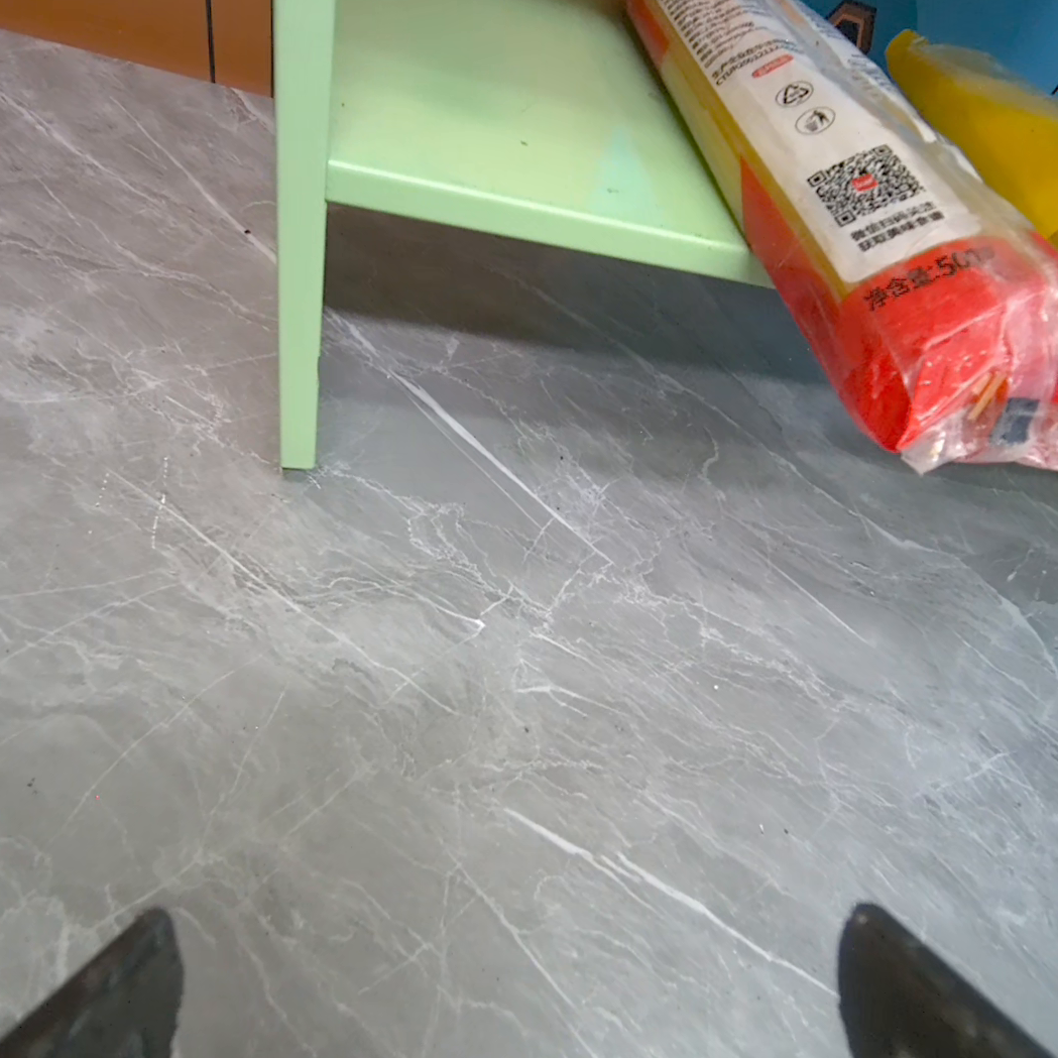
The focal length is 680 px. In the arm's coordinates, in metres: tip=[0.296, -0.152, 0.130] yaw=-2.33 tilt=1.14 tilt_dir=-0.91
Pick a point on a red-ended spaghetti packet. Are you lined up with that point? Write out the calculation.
Red-ended spaghetti packet: at (957, 330)
Going straight down, the gripper lands at: (377, 1034)
Offset right in the picture: about 0.100 m
Offset up in the picture: about 0.120 m
Picture right, in the arm's axes = (cos(yaw), sin(yaw)) = (cos(-2.33), sin(-2.33)) = (-0.688, -0.725)
Picture up, in the arm's axes = (-sin(yaw), cos(yaw)) = (0.725, -0.688)
Move = offset right * picture right + offset up * picture up = 0.100 * (-0.688, -0.725) + 0.120 * (0.725, -0.688) = (0.018, -0.155) m
Target = tip + move = (0.296, -0.152) + (0.018, -0.155) = (0.314, -0.307) m
Distance to move = sqrt(0.018^2 + (-0.155)^2) = 0.156 m
Lined up (within 0.02 m)? 0.156 >= 0.02, so no
